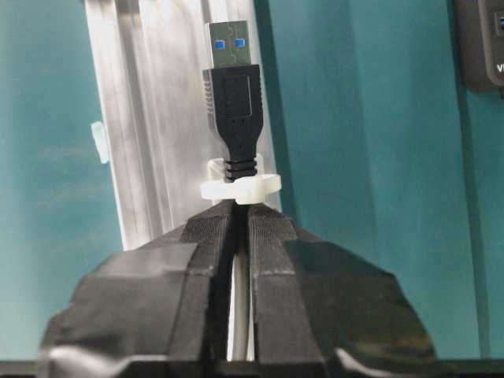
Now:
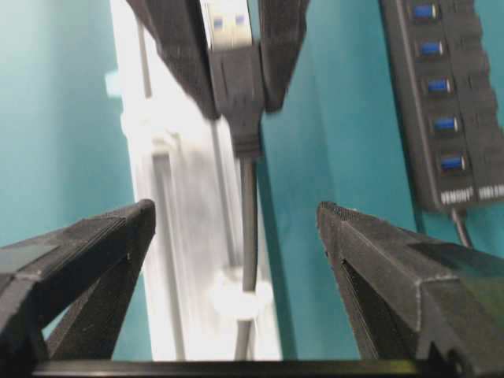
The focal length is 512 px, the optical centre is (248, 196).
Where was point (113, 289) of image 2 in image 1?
on the gripper
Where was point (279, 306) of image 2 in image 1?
[284, 204]
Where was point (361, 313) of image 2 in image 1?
on the gripper
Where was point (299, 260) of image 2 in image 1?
[309, 147]
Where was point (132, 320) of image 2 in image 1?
[102, 221]
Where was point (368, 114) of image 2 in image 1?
out of view
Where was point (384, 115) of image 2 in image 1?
out of view
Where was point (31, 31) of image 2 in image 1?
out of view
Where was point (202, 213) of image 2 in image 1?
[185, 83]
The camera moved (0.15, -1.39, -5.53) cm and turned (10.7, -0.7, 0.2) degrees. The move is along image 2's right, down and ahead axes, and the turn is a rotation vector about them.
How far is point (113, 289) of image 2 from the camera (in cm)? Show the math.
Same point in image 1: it moves with the camera, so can't triangulate
Depth ≈ 12.9 cm
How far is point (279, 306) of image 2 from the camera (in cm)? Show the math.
Same point in image 1: (284, 204)
Lens distortion: small
Corrected for the turn = (284, 204) rotated by (-10.7, 0.7, -0.2) degrees = (291, 301)
Shift in x = 291 - 279 = 12 px
Pixels from centre = 291 - 248 = 43 px
Depth = (focal length × move right - pixels from centre × move ahead) / shift = (512 × 0.15 - 43 × (-5.53)) / 12 = (76.8 - (-237.79)) / 12 = 314.59 / 12 = 26.2 cm
